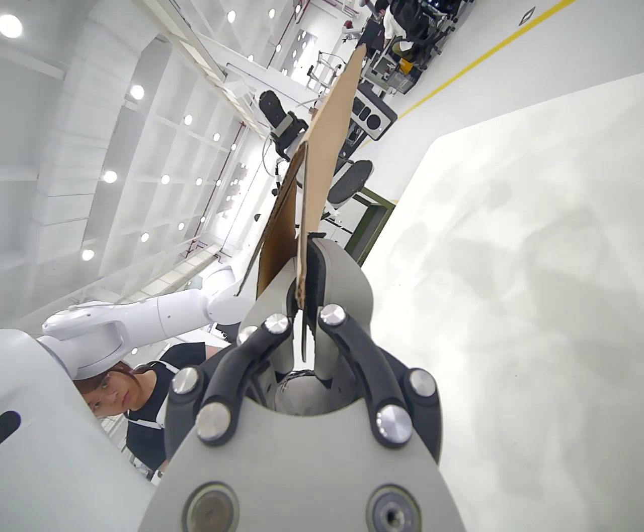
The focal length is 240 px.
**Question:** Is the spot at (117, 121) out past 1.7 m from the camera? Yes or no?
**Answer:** Yes

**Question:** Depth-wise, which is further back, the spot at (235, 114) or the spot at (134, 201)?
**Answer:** The spot at (235, 114) is farther.

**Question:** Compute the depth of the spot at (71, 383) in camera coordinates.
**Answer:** Depth: 0.32 m.

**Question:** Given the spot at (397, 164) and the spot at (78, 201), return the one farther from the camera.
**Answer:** The spot at (78, 201) sits farther back.

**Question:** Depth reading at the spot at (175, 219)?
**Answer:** Looks like 6.01 m.

